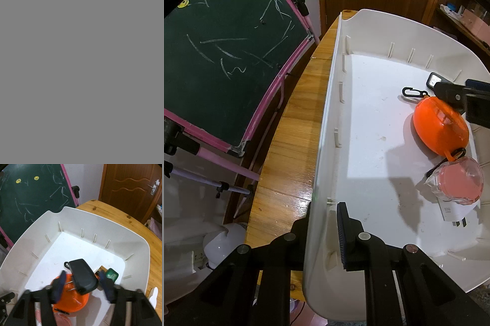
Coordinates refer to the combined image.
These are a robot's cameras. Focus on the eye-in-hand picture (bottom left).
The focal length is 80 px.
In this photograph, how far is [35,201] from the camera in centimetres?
31.4

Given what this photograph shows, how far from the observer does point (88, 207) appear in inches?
13.01

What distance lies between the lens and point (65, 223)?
0.213 meters

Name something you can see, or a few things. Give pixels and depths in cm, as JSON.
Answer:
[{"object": "black case", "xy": [83, 275], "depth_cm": 10.5}]

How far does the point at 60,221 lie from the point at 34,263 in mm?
138

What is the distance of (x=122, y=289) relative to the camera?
0.062 meters

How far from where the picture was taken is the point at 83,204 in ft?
1.145

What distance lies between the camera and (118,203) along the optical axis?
105.8cm

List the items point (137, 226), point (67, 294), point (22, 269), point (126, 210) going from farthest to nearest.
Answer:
point (126, 210) → point (137, 226) → point (22, 269) → point (67, 294)

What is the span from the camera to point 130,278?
0.127 m

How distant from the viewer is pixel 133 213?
97.8 centimetres

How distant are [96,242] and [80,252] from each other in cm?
5.2

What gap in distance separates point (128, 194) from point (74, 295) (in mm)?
1333

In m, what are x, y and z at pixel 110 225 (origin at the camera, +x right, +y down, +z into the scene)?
(0.062, -0.042, 0.150)

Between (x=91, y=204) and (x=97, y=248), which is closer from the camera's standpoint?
(x=97, y=248)

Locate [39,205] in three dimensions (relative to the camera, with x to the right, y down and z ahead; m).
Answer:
(-0.229, -0.221, 0.338)

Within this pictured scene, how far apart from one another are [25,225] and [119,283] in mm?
469

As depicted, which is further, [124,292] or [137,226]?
[137,226]
